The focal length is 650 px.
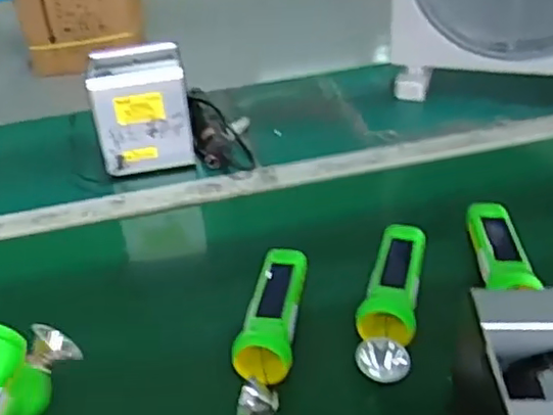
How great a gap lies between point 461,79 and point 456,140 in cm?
15.6

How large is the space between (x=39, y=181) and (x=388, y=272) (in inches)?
21.54

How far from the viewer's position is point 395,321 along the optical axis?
61.1 cm

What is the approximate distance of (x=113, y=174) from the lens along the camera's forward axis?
0.88 metres

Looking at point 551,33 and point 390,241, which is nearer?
point 390,241

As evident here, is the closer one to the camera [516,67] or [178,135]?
[178,135]

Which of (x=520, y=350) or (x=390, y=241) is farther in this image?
(x=390, y=241)

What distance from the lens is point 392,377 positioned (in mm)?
589

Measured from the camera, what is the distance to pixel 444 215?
110.9 centimetres

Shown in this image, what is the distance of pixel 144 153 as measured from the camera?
2.887ft

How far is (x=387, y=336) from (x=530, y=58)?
583 mm

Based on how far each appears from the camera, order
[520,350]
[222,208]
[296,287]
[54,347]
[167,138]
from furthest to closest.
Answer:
[222,208] → [167,138] → [296,287] → [54,347] → [520,350]

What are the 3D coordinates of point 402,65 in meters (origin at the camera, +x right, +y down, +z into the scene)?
(0.202, -0.228, 1.054)

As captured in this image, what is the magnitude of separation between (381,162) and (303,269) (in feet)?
0.93

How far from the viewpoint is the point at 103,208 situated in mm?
823

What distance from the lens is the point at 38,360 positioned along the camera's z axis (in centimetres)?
51.1

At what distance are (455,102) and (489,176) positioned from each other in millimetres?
130

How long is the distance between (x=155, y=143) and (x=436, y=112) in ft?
1.53

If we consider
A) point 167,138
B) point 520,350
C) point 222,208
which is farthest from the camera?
point 222,208

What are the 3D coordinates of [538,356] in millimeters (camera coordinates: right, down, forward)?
(183, 104, 463)

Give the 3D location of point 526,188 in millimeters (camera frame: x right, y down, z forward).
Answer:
(390, -30, 1031)

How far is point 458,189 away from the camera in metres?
1.09

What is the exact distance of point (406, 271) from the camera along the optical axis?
0.67 m
